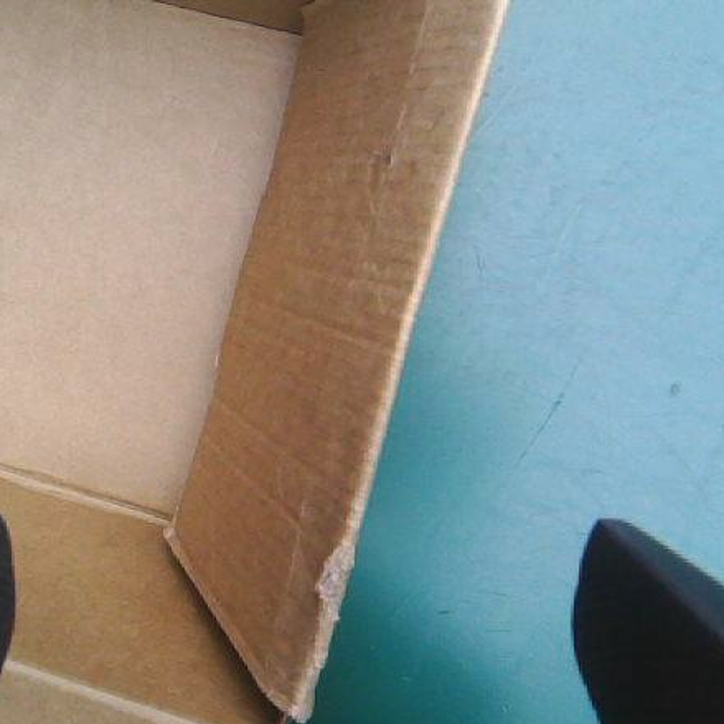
Operator: How far ahead of the fingertips is the box located at (18,322), measured along the gripper's pointing direction (millimetres)? Return JSON.
Robot: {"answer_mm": 174}
Operator: State the lateral offset of the box located at (18,322) with respect to the gripper tips. I need it in millimetres. Return JSON. Count right as positive.
Robot: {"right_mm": -98}
